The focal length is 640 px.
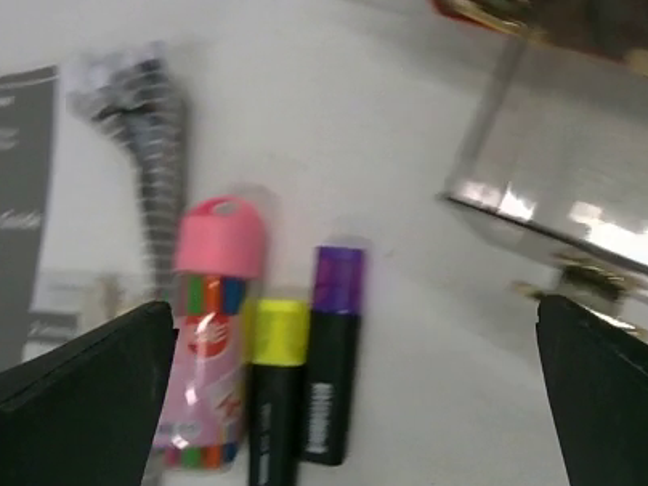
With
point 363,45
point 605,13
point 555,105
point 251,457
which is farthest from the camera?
point 363,45

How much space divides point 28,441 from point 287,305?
0.229m

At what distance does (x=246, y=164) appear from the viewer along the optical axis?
35.9cm

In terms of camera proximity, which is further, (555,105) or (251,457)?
(251,457)

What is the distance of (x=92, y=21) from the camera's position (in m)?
0.423

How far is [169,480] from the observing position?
347 mm

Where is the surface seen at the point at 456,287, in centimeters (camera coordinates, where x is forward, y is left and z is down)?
(30.1, -6.4, 2.1)

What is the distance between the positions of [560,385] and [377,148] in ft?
0.707

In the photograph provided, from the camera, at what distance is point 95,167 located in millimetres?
380

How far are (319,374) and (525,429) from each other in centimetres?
9.9

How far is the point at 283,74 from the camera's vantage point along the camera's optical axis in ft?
1.174

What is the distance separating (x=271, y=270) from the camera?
342 millimetres

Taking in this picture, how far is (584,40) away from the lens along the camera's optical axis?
27.0cm

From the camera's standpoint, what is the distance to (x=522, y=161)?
0.973ft

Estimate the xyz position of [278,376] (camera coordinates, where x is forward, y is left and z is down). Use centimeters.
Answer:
(31.6, 2.2, 6.5)

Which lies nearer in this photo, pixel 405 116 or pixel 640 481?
pixel 640 481

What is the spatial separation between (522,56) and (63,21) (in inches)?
12.05

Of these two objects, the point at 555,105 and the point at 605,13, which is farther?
the point at 555,105

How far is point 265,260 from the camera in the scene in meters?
0.344

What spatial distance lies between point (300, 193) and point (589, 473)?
9.76 inches

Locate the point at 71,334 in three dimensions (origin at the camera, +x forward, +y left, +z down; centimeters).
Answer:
(37.2, 14.3, 5.2)

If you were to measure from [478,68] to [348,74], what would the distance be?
0.071 meters

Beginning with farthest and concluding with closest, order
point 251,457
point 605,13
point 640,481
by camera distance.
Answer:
point 251,457 > point 605,13 > point 640,481
